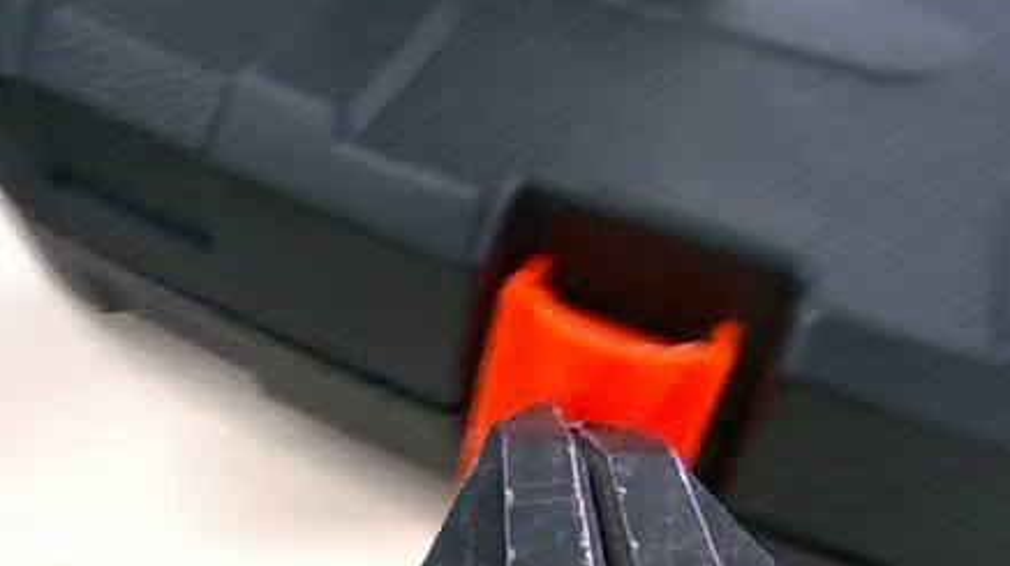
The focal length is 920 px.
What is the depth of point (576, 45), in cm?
12.5
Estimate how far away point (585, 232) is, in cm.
10.8
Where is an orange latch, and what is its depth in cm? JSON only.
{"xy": [604, 373], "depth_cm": 10.0}
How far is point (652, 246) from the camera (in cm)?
10.6
